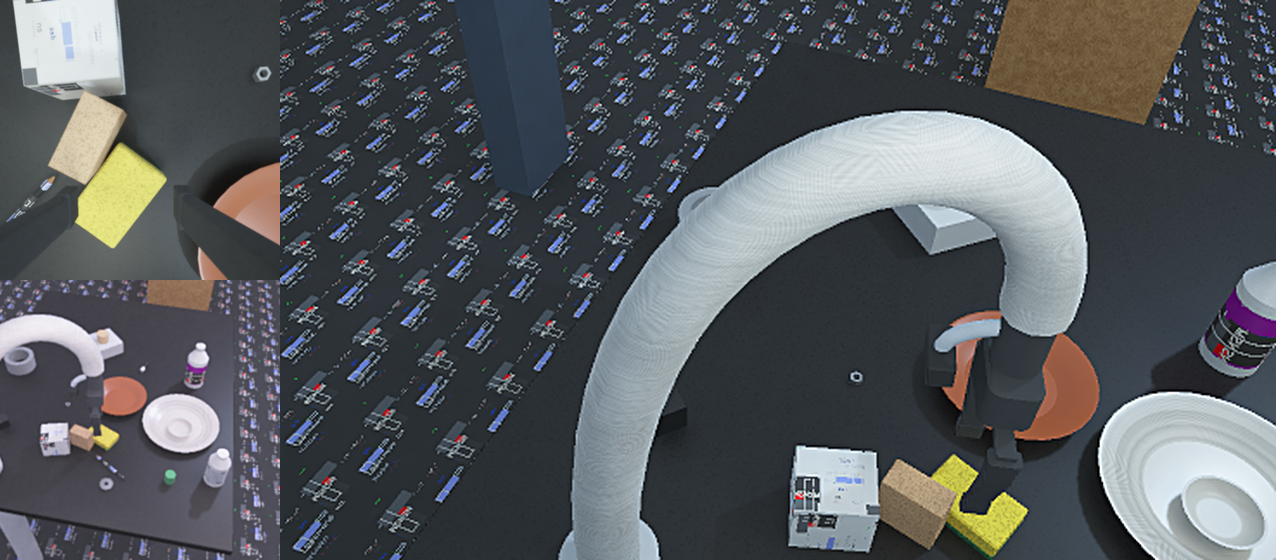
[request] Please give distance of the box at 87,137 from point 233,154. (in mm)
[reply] 156 millimeters
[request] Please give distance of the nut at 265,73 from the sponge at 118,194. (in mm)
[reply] 193 millimeters
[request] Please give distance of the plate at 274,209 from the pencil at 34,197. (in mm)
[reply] 262 millimeters
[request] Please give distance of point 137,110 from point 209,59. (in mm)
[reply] 91 millimeters
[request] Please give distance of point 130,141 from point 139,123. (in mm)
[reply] 22 millimeters
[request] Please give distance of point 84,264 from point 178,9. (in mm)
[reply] 300 millimeters
